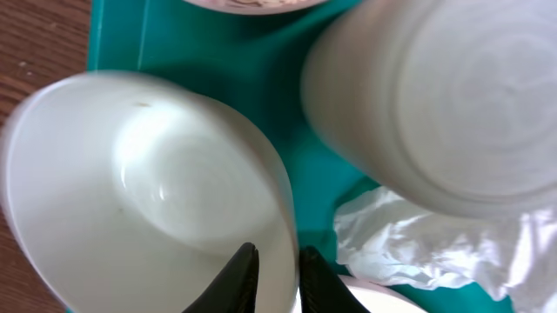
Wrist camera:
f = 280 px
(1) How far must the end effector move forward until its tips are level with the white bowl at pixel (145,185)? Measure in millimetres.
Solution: Close to 41 millimetres.
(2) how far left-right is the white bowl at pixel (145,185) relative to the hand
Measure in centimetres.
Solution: 6.2 centimetres to the left, approximately.
